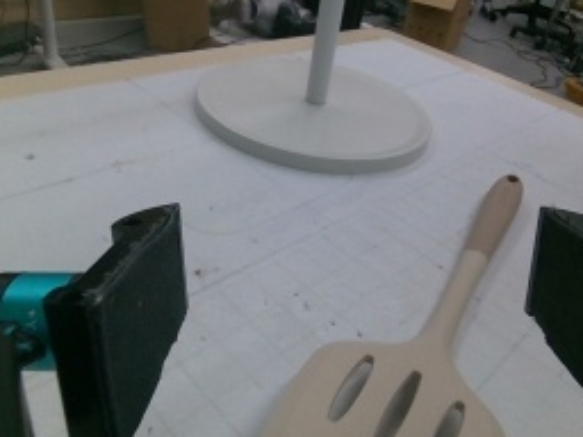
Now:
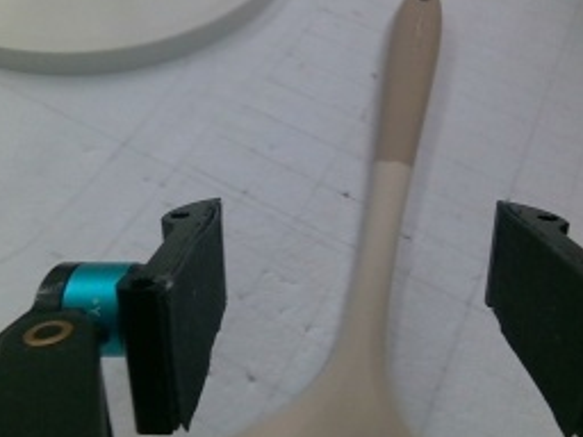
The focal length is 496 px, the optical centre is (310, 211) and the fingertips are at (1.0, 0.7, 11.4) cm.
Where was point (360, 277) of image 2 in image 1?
[442, 308]
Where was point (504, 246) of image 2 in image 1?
[549, 252]
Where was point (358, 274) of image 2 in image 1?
[441, 306]
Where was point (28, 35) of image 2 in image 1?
[266, 137]
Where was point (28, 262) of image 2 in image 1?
[238, 239]
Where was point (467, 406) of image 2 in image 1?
[505, 397]
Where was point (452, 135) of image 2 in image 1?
[519, 256]
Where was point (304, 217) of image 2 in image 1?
[410, 269]
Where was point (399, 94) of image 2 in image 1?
[486, 224]
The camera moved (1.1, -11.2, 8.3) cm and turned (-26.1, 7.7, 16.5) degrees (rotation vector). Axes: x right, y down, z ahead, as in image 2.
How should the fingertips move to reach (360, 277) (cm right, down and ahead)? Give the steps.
Same point in image 1: (442, 308)
Lens distortion: small
Without the rotation = (442, 308) rotated by (26.1, -7.7, -16.5) degrees = (364, 48)
Disparity in y = 48 - 277 = -229 px
Pixels from centre = 48 - 211 = -163 px
Depth = (focal length × move down - pixels from centre × move ahead) / disparity = (496 × (-11.2) - (-163) × 8.3) / (-229) = (-5555.2 - (-1352.9)) / (-229) = -4202.3 / (-229) = 18.4 cm
Right of the camera = (x - centre x) × depth / focal length = (360 - 310) × 18.4 / 496 = 1.9 cm
Down from the camera = (y - centre y) × depth / focal length = (277 - 211) × 18.4 / 496 = 2.4 cm
Offset = (right, down, depth) - fingertips = (1.9, 2.4, 18.4) - (1.0, 0.7, 11.4) = (0.9, 1.7, 7.0) cm
Between the fingers? no
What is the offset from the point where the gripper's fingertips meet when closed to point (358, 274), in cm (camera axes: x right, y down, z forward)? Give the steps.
Same point in image 1: (441, 306)
Lens distortion: small
Without the rotation = (441, 306) rotated by (26.1, -7.7, -16.5) degrees = (363, 47)
Disparity in y = 47 - 274 = -227 px
Pixels from centre = 47 - 211 = -164 px
Depth = (focal length × move down - pixels from centre × move ahead) / disparity = (496 × (-11.2) - (-164) × 8.3) / (-227) = (-5555.2 - (-1361.2)) / (-227) = -4194 / (-227) = 18.5 cm
Right of the camera = (x - centre x) × depth / focal length = (358 - 310) × 18.5 / 496 = 1.8 cm
Down from the camera = (y - centre y) × depth / focal length = (274 - 211) × 18.5 / 496 = 2.3 cm
Offset = (right, down, depth) - fingertips = (1.8, 2.3, 18.5) - (1.0, 0.7, 11.4) = (0.8, 1.6, 7.1) cm
Between the fingers? no
